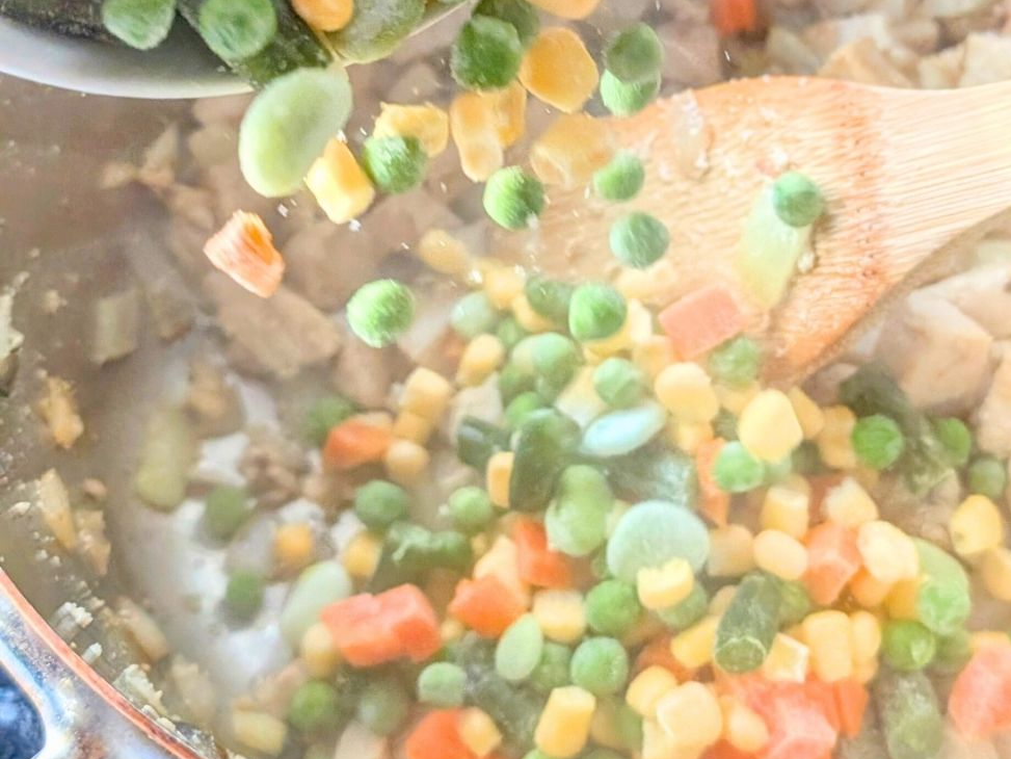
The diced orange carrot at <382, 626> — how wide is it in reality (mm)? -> 10
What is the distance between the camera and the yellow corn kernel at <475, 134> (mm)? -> 230
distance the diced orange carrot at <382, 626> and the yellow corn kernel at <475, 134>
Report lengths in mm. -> 71
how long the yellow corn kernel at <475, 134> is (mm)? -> 11
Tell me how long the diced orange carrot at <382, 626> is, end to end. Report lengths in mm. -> 15
